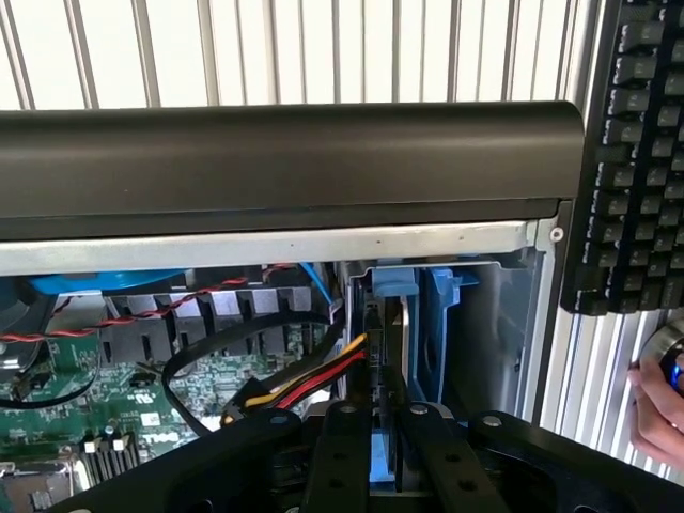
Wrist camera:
depth of the spot at pixel (583, 477) -> 8.0 cm
Range to the spot at pixel (35, 284)? -> 15.7 cm
distance camera the spot at pixel (165, 56) -> 26.9 cm
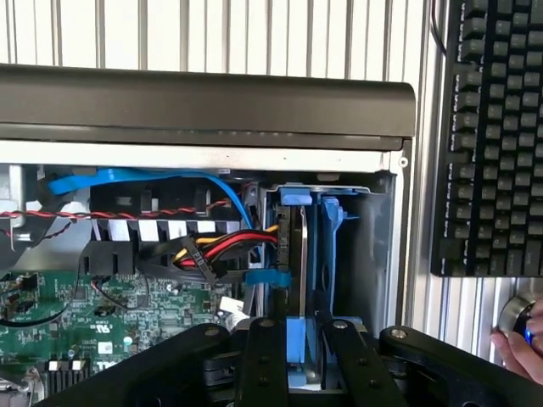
depth of the spot at pixel (427, 230) -> 35.8 cm
Range to the spot at pixel (50, 132)? -> 15.7 cm
distance camera the spot at pixel (280, 16) -> 32.6 cm
